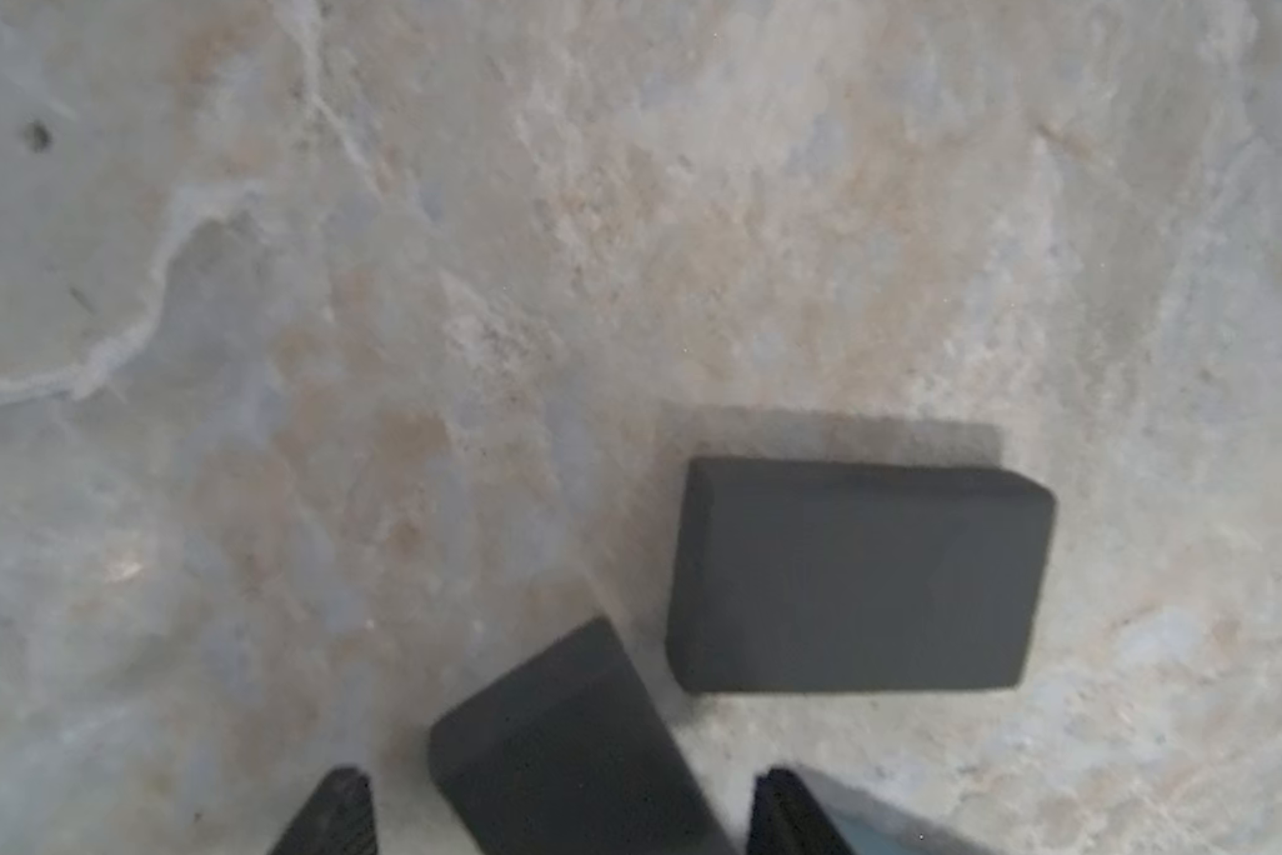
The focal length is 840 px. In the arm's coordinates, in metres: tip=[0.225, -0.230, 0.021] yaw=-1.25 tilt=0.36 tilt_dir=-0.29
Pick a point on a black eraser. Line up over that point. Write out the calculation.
Black eraser: at (854, 575)
Where the gripper would land: (568, 800)
Gap right in the image ≈ 0.033 m
Gap up in the image ≈ 0.024 m
Image right, in the arm's axes = (cos(yaw), sin(yaw)) = (cos(-1.25), sin(-1.25)) = (0.315, -0.949)
Image up, in the arm's axes = (-sin(yaw), cos(yaw)) = (0.949, 0.315)
Move = gap right × image right + gap up × image up = 0.033 × (0.315, -0.949) + 0.024 × (0.949, 0.315) = (0.033, -0.024) m
Goal = tip + move = (0.225, -0.230) + (0.033, -0.024) = (0.258, -0.254) m
Distance to move = √(0.033² + (-0.024)²) = 0.041 m
Lined up already (within 0.02 m)? 0.041 ≥ 0.02, so no
